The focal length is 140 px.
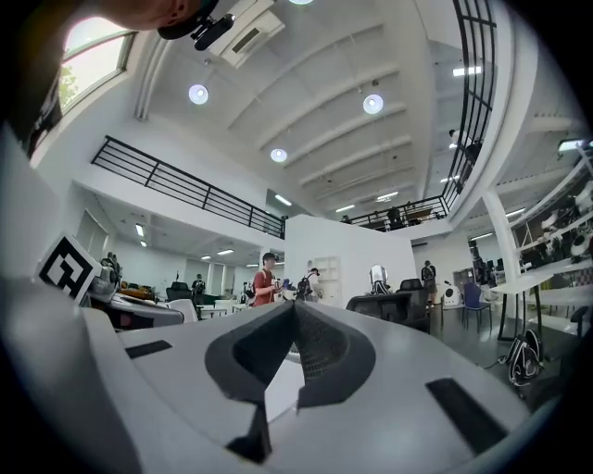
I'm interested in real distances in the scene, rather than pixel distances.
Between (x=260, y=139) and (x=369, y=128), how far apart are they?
12.600 feet

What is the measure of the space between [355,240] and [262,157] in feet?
14.75

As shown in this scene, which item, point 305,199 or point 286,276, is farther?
point 305,199

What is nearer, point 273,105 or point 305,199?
point 273,105

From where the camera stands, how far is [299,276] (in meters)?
4.15

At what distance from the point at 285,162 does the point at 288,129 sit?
1.48m

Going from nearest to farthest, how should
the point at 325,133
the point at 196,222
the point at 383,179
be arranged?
the point at 196,222 < the point at 325,133 < the point at 383,179

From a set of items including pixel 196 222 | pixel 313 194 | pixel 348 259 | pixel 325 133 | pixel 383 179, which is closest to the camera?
pixel 196 222

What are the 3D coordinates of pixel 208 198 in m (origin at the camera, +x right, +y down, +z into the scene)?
(-2.317, -0.945, 3.246)

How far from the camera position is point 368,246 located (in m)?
3.31

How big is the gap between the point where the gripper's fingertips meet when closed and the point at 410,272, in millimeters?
3674

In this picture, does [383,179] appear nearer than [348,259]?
No

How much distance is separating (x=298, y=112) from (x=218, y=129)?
264.7cm

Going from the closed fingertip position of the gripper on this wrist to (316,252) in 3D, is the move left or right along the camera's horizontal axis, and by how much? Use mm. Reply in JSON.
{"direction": "right", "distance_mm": 585}

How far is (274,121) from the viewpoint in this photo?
12.355 ft

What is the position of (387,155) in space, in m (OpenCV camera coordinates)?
(3.669, -3.222, 4.627)

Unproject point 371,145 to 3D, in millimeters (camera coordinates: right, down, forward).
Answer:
(2846, -3416, 4478)

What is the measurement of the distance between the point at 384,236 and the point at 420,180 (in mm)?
4214

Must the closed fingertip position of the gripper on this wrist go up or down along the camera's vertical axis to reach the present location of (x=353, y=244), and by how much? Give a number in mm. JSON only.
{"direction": "down", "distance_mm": 215}

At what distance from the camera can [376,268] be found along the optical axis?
3.04m

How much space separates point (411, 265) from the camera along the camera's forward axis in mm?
2630

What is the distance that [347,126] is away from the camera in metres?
3.82

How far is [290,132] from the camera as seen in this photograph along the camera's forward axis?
4255 mm

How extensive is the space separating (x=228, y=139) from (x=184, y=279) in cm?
627.9

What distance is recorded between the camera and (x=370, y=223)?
5030 mm

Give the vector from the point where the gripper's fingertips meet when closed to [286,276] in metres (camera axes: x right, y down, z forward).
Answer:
(-0.321, 1.308, 4.348)

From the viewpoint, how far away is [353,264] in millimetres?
3387
